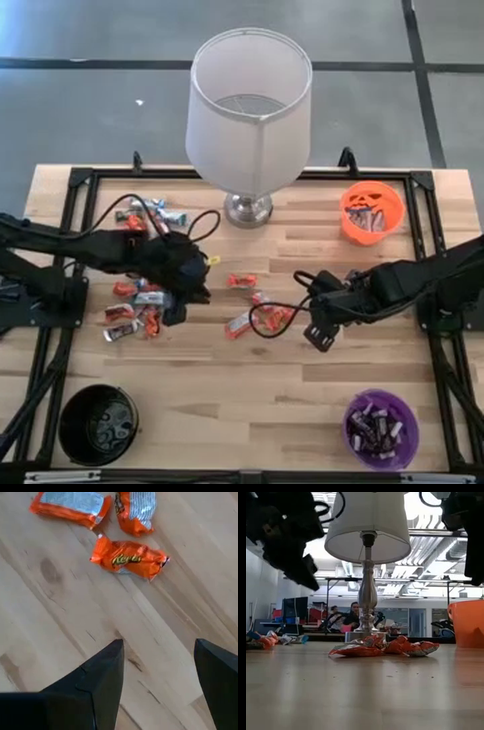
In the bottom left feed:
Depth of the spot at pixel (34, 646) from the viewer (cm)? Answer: 24.9
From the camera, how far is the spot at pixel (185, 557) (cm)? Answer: 21.3
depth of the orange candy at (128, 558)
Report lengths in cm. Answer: 20.5
